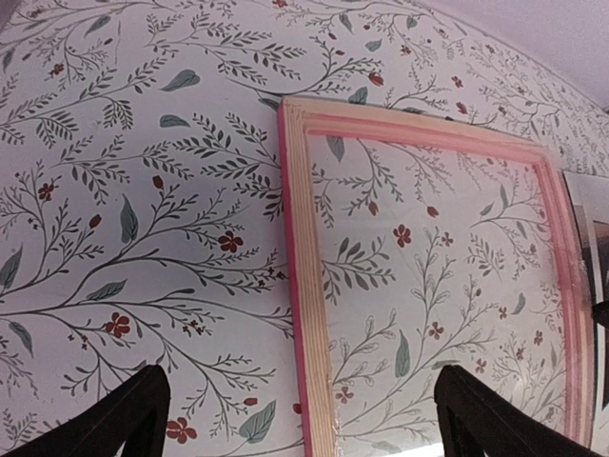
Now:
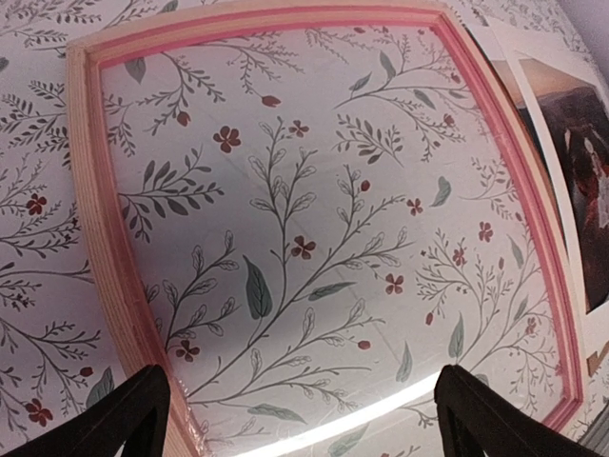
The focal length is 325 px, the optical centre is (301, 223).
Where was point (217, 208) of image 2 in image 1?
[389, 290]
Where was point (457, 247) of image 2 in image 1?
[520, 346]
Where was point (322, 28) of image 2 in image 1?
[467, 153]
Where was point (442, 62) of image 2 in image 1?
[536, 199]
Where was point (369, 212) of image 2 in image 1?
[477, 312]
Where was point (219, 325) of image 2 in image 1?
[372, 378]
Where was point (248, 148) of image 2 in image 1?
[415, 247]
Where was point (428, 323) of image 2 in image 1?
hidden
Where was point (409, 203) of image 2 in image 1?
[500, 309]
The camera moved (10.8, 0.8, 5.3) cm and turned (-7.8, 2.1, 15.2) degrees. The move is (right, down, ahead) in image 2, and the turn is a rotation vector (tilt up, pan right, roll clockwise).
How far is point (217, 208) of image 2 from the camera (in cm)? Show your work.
In image 1: (389, 290)
Lens distortion: small
Corrected for the turn = (389, 290) rotated by (7.8, -2.1, -15.2) degrees = (384, 222)
Shift in x = 384 − 217 = 167 px
Pixels from centre = 384 − 301 = 83 px
Depth = (focal length × move right − pixels from centre × move ahead) / shift = (325 × 10.8 − 83 × 5.3) / 167 = (3510 − 439.9) / 167 = 3070.1 / 167 = 18.4 cm
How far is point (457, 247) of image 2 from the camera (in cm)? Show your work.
In image 1: (520, 346)
Lens distortion: too large to triangulate
Depth by eye ≈ 21.2 cm
